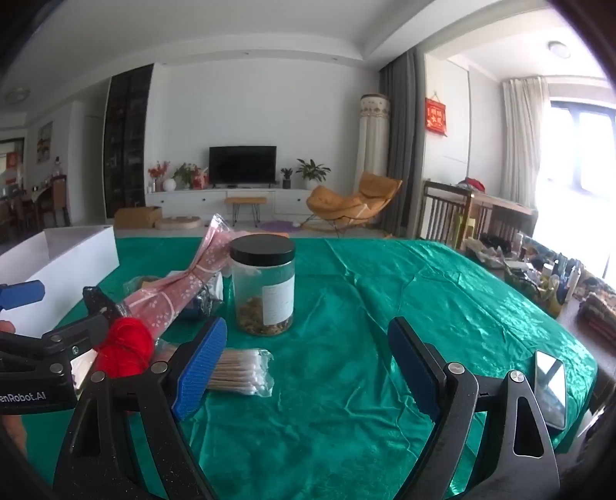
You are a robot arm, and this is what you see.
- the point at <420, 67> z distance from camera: 190 centimeters.
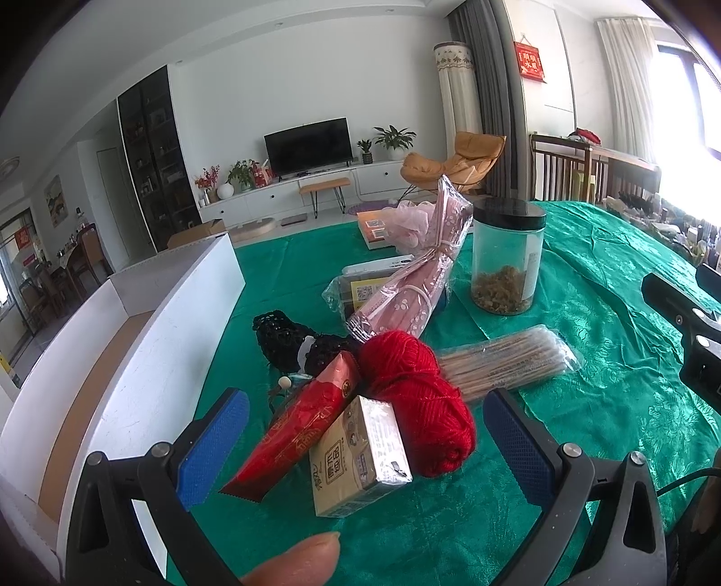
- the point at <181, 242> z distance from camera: 242 centimeters.
